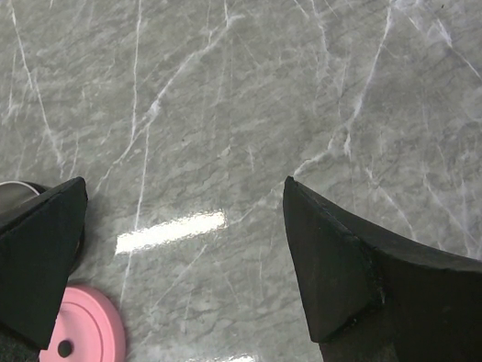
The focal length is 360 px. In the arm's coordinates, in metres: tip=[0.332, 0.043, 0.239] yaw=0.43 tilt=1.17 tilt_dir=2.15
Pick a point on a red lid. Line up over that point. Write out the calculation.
Red lid: at (89, 335)
Where the gripper would land: (269, 219)
Error right in the picture ≈ -0.186 m
Error up in the picture ≈ -0.116 m
Picture right, in the arm's axes = (cos(yaw), sin(yaw)) = (cos(0.43), sin(0.43)) = (0.909, 0.417)
Picture up, in the arm's axes = (-sin(yaw), cos(yaw)) = (-0.417, 0.909)
Move = error right × picture right + error up × picture up = -0.186 × (0.909, 0.417) + (-0.116) × (-0.417, 0.909) = (-0.121, -0.183) m
Target = tip + move = (0.332, 0.043) + (-0.121, -0.183) = (0.211, -0.140) m
Length of the move = √((-0.121)² + (-0.183)²) = 0.219 m
Lined up already (within 0.02 m)? 0.219 ≥ 0.02, so no
